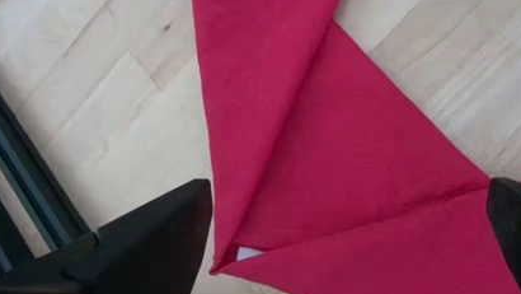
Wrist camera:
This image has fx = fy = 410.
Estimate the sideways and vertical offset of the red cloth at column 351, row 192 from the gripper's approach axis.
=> Right: 0.011 m and down: 0.066 m
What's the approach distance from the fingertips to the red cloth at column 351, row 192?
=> Roughly 0.125 m
